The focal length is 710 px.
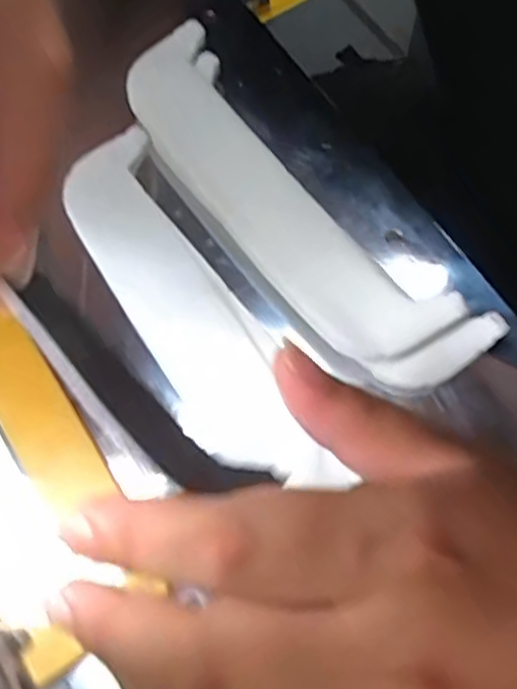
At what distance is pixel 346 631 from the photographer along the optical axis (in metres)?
0.158

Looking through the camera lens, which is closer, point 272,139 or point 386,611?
point 386,611

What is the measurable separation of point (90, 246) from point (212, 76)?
0.354 feet

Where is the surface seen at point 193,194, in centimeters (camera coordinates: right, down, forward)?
(-3.1, -7.2, 33.8)

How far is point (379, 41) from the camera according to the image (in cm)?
97.7

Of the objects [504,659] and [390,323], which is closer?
[504,659]

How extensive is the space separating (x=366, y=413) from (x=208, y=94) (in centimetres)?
21.6

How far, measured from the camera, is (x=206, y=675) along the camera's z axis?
0.523ft

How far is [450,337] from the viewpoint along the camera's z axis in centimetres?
29.6

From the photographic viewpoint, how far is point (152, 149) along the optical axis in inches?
13.50

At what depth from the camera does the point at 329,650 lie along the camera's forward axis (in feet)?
0.520

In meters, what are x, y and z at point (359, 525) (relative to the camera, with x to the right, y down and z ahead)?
(0.023, 0.041, 0.162)

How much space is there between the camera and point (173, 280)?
1.061ft

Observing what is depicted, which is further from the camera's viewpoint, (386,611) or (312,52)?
(312,52)

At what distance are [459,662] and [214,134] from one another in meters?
0.266

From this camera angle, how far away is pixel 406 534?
0.162 m

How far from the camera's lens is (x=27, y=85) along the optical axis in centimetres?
19.3

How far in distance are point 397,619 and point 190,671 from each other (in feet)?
0.153

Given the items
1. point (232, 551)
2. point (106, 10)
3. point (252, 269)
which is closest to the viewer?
point (232, 551)

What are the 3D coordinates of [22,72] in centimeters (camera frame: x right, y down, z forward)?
(-6.3, -7.3, 19.0)

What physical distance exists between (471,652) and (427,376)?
14.8 centimetres

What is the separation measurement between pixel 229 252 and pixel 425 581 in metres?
0.203

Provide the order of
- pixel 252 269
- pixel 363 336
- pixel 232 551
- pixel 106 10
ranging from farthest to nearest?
pixel 106 10, pixel 252 269, pixel 363 336, pixel 232 551
